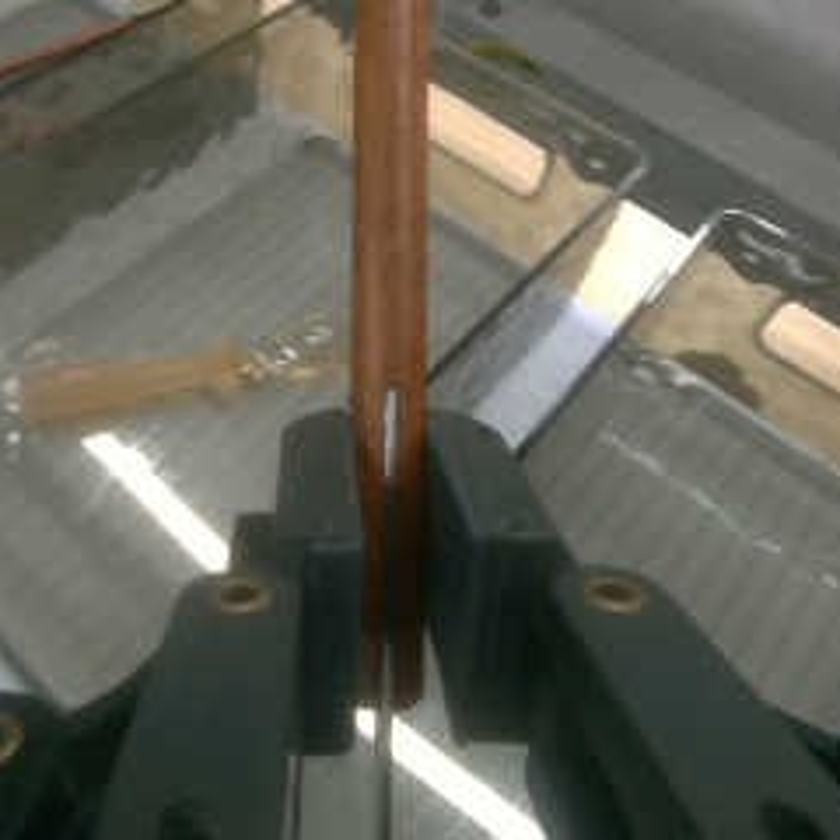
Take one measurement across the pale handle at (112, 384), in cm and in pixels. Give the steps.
Physical size ≈ 8.0 cm
Edge pixels: (23, 398), (244, 365)
Size in the image = √((244 − 23)² + (398 − 365)²) = 223 px
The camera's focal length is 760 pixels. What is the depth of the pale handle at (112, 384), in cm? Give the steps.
Depth = focal length × physical size ÷ size in the image = 760 × 8.0 ÷ 223 = 27.3 cm
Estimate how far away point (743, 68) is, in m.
1.687
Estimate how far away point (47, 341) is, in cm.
30.2
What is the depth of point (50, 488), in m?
0.270
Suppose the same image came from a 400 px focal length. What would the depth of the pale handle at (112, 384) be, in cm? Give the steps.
Depth = focal length × physical size ÷ size in the image = 400 × 8.0 ÷ 223 = 14.3 cm
